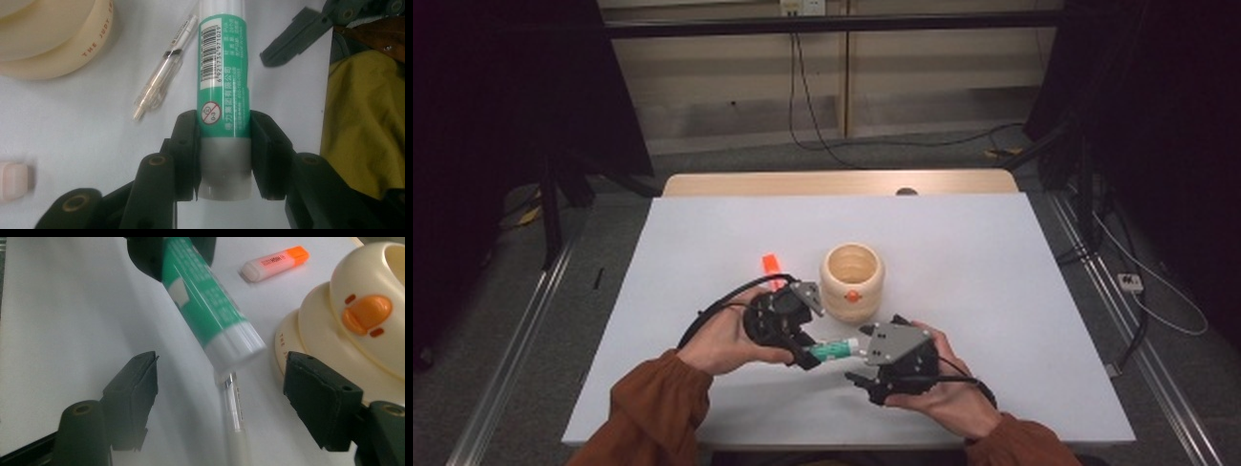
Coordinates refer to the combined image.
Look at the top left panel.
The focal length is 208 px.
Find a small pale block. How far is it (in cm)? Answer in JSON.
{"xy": [11, 180], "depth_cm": 13.0}
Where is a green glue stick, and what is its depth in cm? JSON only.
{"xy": [222, 72], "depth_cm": 7.6}
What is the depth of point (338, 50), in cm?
29.5
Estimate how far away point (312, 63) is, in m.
0.189
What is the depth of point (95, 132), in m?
0.153
